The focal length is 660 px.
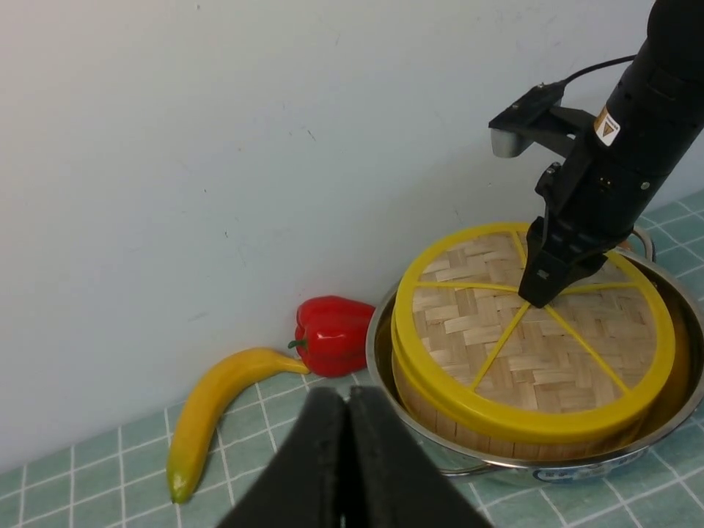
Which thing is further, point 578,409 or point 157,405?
point 157,405

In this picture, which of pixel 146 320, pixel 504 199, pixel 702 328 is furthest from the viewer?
pixel 504 199

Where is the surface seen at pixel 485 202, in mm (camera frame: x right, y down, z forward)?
(137, -63, 689)

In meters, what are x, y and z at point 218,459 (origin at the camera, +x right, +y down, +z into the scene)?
(-0.120, 0.177, 0.594)

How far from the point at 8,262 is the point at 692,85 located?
50.1 centimetres

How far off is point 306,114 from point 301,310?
189 mm

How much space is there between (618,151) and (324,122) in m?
0.26

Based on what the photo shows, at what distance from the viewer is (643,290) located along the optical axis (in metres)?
0.56

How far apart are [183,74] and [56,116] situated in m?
0.10

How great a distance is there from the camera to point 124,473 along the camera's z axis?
605 millimetres

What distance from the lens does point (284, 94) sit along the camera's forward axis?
54.7cm

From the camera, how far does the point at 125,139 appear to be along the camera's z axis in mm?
517

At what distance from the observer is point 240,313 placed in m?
0.65

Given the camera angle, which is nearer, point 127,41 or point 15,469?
point 127,41

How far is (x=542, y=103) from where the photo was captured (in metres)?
0.46

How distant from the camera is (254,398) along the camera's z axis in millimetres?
645

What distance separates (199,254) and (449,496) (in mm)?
537

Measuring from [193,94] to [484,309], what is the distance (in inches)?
11.32

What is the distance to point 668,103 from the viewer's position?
1.209ft

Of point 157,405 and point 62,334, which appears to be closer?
point 62,334

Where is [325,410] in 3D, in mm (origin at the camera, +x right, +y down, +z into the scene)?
(-4, 23, 103)

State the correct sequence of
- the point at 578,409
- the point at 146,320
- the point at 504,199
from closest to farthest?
the point at 578,409 → the point at 146,320 → the point at 504,199

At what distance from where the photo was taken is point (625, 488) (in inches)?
20.23
